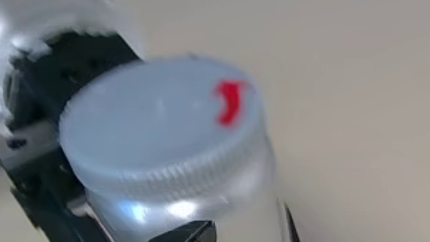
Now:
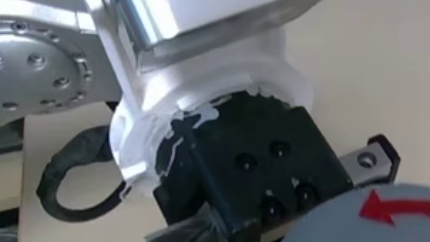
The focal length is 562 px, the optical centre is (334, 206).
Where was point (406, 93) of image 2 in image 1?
[282, 76]
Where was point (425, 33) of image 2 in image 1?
[298, 23]
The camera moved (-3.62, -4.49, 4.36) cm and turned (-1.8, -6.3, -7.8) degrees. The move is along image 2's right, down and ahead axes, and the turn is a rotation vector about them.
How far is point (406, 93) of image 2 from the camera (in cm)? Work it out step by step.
In image 1: (282, 76)
Lens distortion: small
Corrected for the turn = (282, 76) rotated by (1.8, 6.3, 7.8) degrees = (363, 56)
Parallax in x = 363 - 406 = -43 px
Pixels from centre = 363 - 334 = 29 px
Depth = (focal length * move right - pixels from centre * move ahead) / parallax = (562 * (-3.62) - 29 * 4.36) / (-43) = (-2034.44 - 126.44) / (-43) = -2160.88 / (-43) = 50.3 cm
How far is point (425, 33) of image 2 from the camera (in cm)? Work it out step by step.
In image 1: (298, 23)
Lens distortion: small
Corrected for the turn = (298, 23) rotated by (1.8, 6.3, 7.8) degrees = (386, 4)
Parallax in x = 386 - 425 = -39 px
Pixels from centre = 386 - 334 = 52 px
Depth = (focal length * move right - pixels from centre * move ahead) / parallax = (562 * (-3.62) - 52 * 4.36) / (-39) = (-2034.44 - 226.72) / (-39) = -2261.16 / (-39) = 58.0 cm
